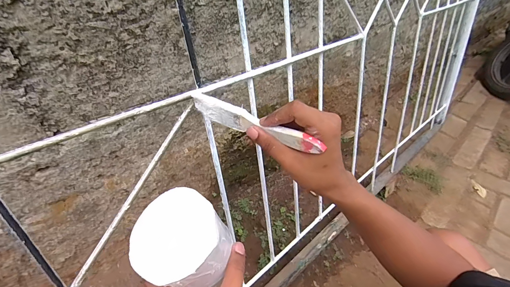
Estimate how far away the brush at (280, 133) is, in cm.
31.1
